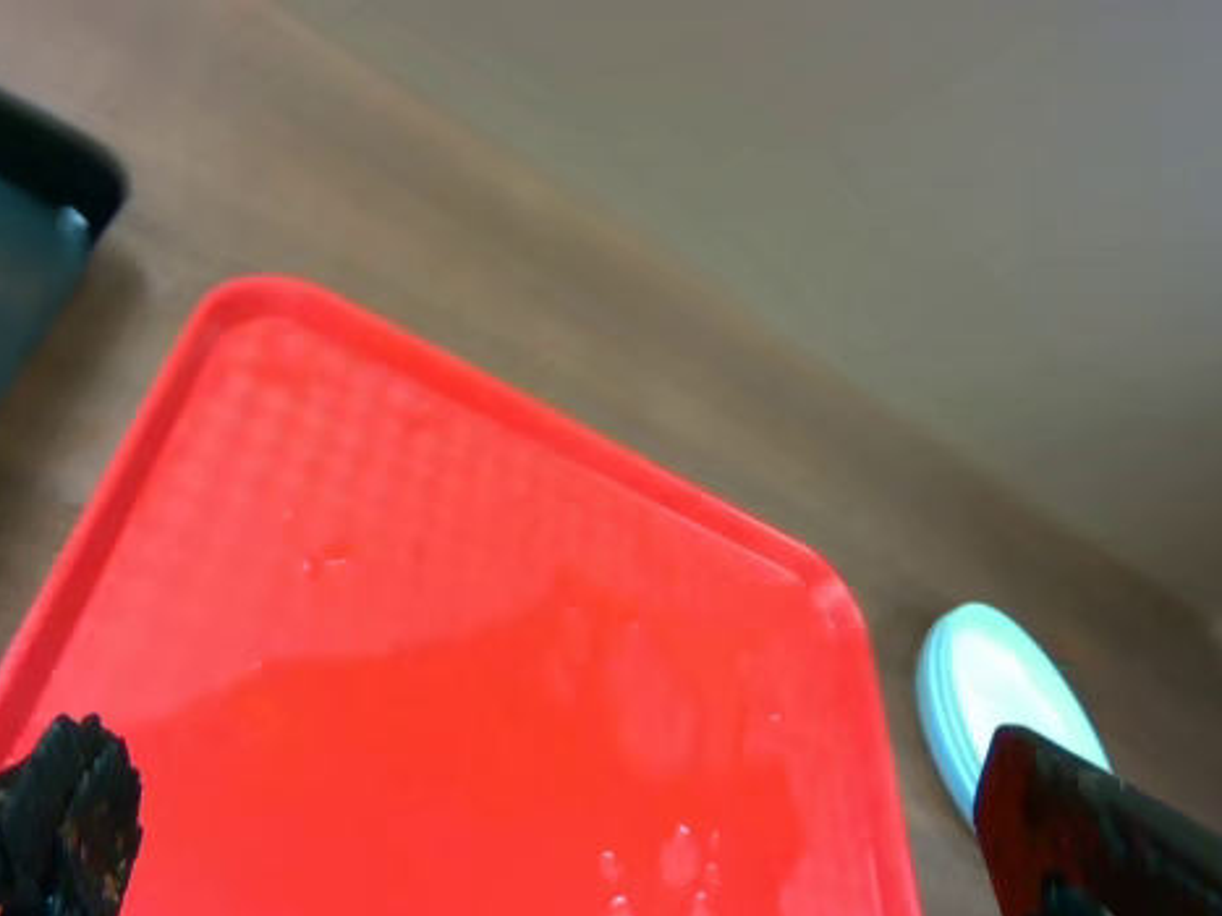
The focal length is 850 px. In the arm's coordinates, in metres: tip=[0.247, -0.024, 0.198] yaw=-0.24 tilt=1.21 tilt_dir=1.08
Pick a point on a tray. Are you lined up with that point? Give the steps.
Tray: pixel (477, 676)
Going straight down, the gripper lands: below the image
Gap right in the image ≈ 0.102 m
Gap up in the image ≈ 0.121 m
Image right, in the arm's axes = (cos(yaw), sin(yaw)) = (cos(-0.24), sin(-0.24)) = (0.971, -0.238)
Image up, in the arm's axes = (-sin(yaw), cos(yaw)) = (0.238, 0.971)
Move = gap right · image right + gap up · image up = 0.102 · (0.971, -0.238) + 0.121 · (0.238, 0.971) = (0.128, 0.093) m
Goal = tip + move = (0.247, -0.024) + (0.128, 0.093) = (0.375, 0.069) m
Length of the move = √(0.128² + 0.093²) = 0.158 m
Lined up (within 0.02 m)? 0.158 ≥ 0.02, so no
